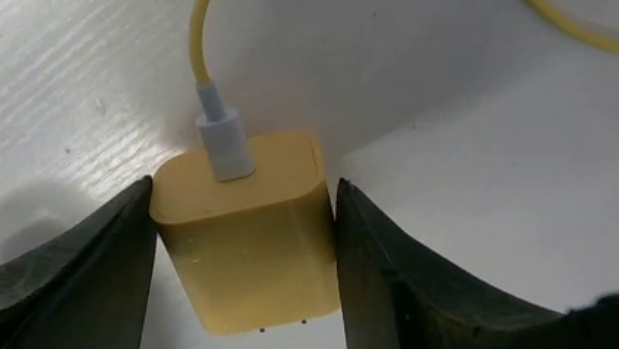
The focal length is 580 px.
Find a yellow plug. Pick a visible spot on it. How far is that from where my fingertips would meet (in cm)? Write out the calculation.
Where the fingertips would meet: at (245, 196), depth ≈ 14.9 cm
Yellow plug: at (248, 241), depth ≈ 13.6 cm
Ahead = object depth - fingertip depth = 13.6 - 14.9 = -1.3 cm
Right of the fingertips ≈ 0.1 cm
Down from the fingertips ≈ 0.9 cm
Distance = √(ahead² + right² + down²) = √((-1.3)² + 0.1² + 0.9²) = 1.6 cm
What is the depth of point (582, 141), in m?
0.16
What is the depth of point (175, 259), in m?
0.14
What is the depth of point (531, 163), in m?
0.17
